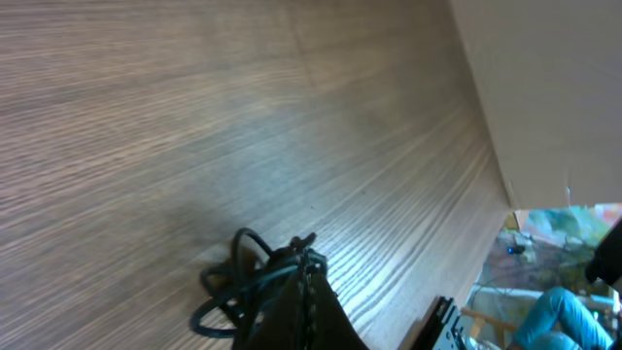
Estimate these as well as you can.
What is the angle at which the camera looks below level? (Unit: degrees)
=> 48 degrees
